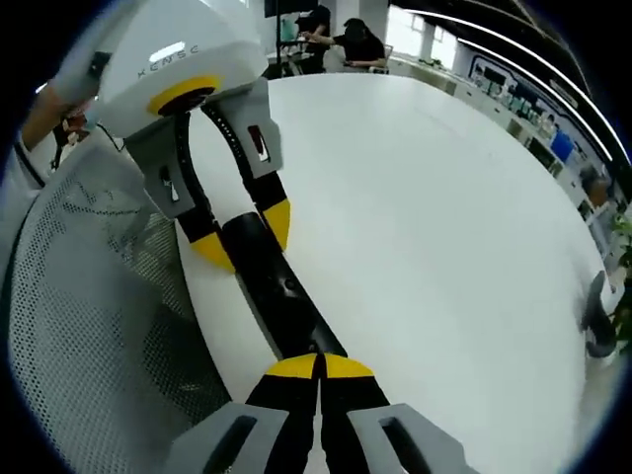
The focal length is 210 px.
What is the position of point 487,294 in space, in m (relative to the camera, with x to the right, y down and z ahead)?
(0.174, 0.043, 0.158)

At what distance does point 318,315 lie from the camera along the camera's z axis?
5.57 inches

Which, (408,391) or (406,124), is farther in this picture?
(406,124)

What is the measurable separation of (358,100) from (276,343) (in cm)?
52.4

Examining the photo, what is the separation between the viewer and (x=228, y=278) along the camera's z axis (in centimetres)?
16.7

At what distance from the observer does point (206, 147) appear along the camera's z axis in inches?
11.10

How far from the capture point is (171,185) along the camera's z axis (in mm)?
104

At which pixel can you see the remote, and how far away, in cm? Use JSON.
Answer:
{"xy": [280, 296], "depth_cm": 14.6}

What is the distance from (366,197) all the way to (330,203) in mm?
42

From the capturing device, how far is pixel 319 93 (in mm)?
425

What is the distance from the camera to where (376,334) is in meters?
0.145

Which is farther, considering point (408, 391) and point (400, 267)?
point (400, 267)

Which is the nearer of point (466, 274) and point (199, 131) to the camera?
point (466, 274)

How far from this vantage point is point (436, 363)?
0.130 meters

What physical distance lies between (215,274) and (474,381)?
0.251 meters

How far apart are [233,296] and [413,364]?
153 mm

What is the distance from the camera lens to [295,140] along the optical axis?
28.0cm

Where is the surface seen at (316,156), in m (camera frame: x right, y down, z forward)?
(-0.001, -0.127, 0.256)
